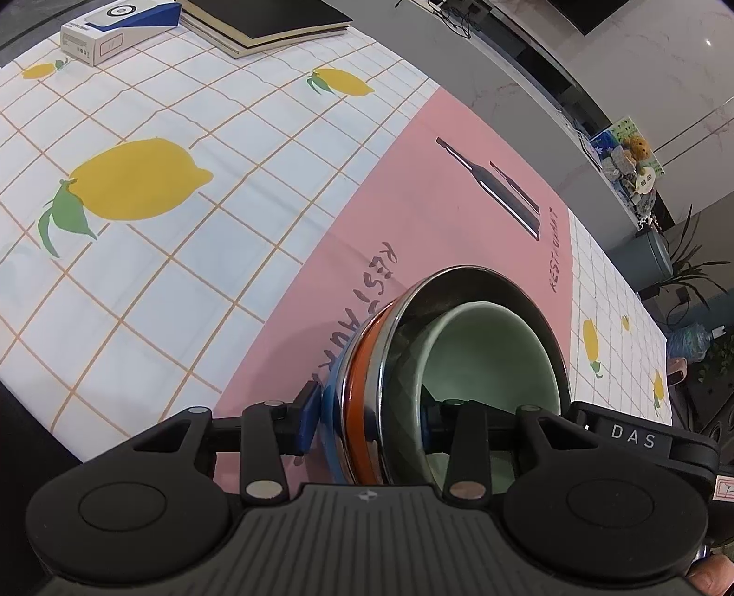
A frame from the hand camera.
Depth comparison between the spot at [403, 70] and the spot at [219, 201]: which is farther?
the spot at [403, 70]
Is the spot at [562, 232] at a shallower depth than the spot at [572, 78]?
yes
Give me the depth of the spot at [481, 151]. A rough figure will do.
0.42 meters
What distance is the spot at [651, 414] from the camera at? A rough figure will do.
0.46 meters
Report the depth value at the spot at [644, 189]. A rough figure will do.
1.31 meters
